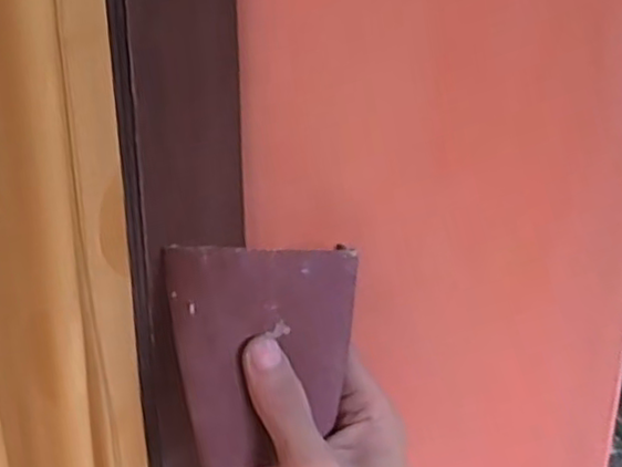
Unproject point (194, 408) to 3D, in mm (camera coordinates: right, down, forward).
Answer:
(-52, 78, 328)

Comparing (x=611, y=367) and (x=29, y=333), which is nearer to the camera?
(x=29, y=333)

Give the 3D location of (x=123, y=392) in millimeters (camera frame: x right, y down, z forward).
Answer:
(-90, 76, 349)

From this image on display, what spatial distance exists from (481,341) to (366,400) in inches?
2.39

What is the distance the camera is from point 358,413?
0.342 meters

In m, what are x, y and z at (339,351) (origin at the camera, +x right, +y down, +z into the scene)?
(0.012, 0.054, 0.347)

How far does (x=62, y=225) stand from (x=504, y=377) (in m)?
0.213

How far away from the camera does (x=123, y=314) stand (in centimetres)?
33.9

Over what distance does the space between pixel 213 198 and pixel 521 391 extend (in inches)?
6.66

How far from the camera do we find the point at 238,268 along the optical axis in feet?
1.091

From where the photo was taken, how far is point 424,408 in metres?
0.373

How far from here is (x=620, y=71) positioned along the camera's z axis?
0.972ft

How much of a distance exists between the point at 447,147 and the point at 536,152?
38 millimetres

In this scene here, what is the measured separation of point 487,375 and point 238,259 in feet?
0.425

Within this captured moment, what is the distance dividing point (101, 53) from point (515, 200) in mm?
189

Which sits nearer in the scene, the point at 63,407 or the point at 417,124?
the point at 63,407

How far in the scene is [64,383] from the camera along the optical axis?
0.963 ft

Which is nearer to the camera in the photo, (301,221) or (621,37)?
(621,37)

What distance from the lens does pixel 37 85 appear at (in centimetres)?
25.0

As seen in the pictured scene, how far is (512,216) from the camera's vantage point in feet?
1.102

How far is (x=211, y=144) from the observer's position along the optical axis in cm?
34.7

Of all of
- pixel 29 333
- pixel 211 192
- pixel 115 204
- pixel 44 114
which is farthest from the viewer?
pixel 211 192

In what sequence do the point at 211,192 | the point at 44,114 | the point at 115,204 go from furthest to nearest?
the point at 211,192 > the point at 115,204 > the point at 44,114
